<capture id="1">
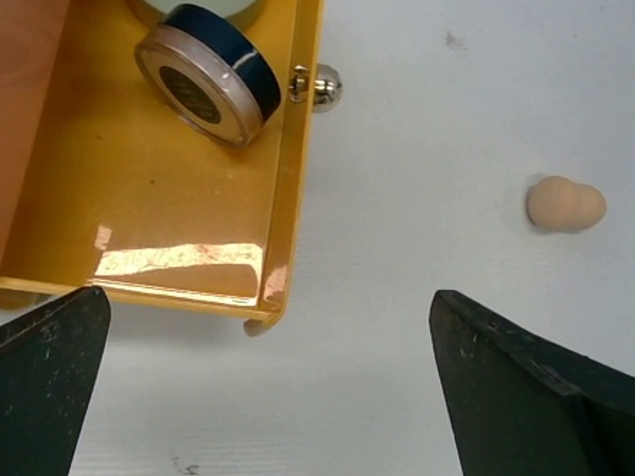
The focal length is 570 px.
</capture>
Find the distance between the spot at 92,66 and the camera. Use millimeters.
268 mm

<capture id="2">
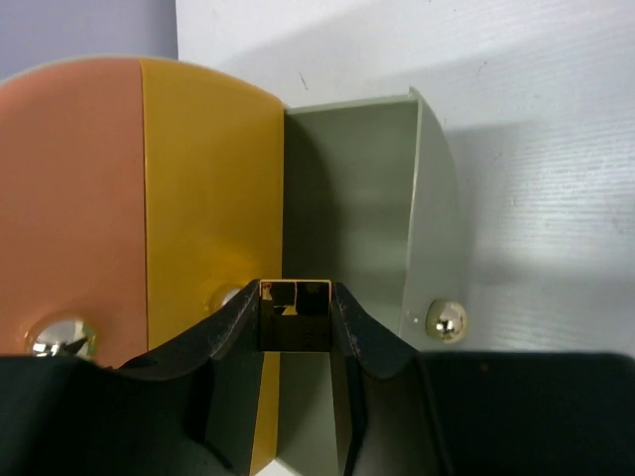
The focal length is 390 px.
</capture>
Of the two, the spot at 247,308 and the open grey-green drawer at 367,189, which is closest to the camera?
the spot at 247,308

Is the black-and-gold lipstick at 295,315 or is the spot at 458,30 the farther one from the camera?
the spot at 458,30

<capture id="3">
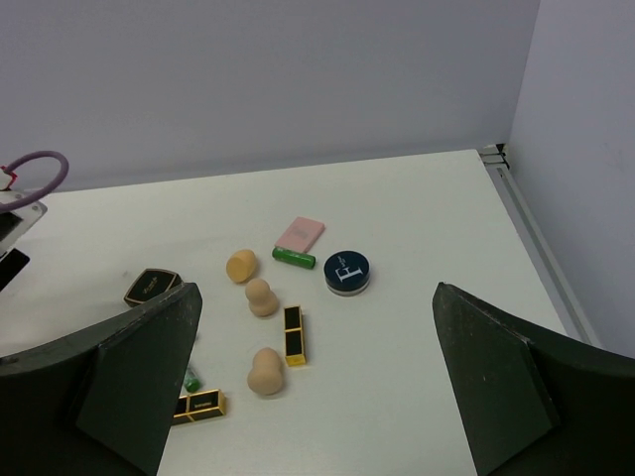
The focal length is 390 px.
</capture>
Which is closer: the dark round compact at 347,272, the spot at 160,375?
the spot at 160,375

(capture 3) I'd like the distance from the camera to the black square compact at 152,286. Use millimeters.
580 mm

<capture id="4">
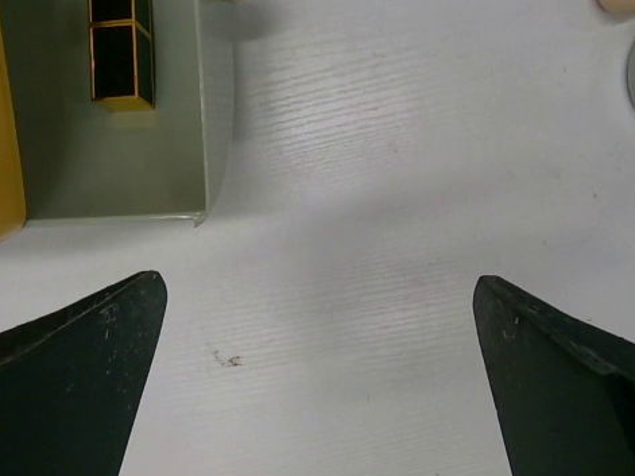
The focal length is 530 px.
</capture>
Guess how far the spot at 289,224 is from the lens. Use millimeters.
307 mm

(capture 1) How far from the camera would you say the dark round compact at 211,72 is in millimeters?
219 mm

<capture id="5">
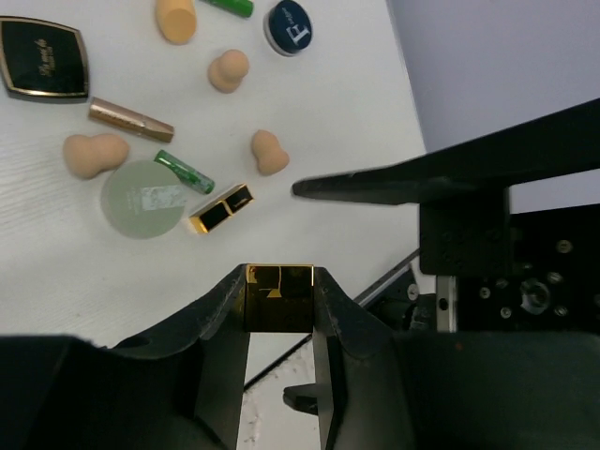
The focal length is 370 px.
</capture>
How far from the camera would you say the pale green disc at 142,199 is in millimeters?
353 mm

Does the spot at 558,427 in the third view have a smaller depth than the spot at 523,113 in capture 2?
yep

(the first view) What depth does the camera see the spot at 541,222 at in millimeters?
410 mm

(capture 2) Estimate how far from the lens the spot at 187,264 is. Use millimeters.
180 mm

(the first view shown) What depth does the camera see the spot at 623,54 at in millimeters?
467 mm

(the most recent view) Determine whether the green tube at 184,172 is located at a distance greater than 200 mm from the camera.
yep

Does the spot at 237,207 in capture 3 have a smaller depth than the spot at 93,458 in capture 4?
nope

